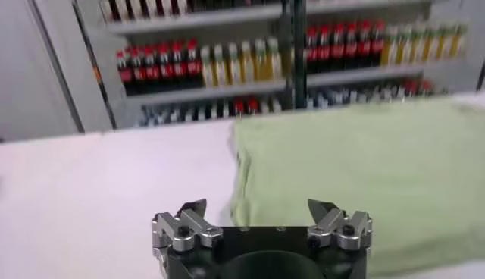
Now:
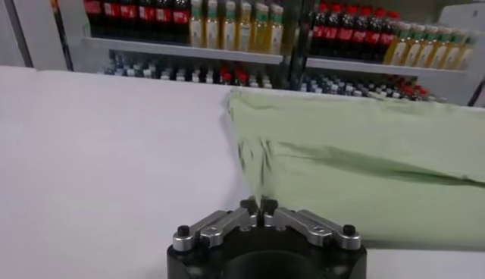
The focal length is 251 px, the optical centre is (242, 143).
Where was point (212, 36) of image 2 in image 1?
[222, 77]
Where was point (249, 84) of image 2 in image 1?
[261, 109]
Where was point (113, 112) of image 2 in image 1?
[155, 152]
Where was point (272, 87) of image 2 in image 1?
[281, 108]
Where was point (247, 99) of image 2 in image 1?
[247, 126]
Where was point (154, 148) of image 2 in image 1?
[185, 170]
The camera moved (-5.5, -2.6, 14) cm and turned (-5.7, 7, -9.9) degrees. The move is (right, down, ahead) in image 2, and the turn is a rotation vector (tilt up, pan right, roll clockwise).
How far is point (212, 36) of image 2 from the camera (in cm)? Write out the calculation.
In image 1: (222, 77)
Lens distortion: small
Corrected for the turn = (222, 77) rotated by (5.7, -7, 9.9) degrees = (204, 43)
Disparity in x = 204 - 212 = -8 px, too small to triangulate
Depth by eye ≈ 111.8 cm
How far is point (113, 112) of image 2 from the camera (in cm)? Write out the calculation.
In image 1: (155, 152)
Lens distortion: small
Corrected for the turn = (155, 152) rotated by (5.7, -7, 9.9) degrees = (121, 108)
Disparity in x = 121 - 113 = 8 px, too small to triangulate
Depth by eye ≈ 36.4 cm
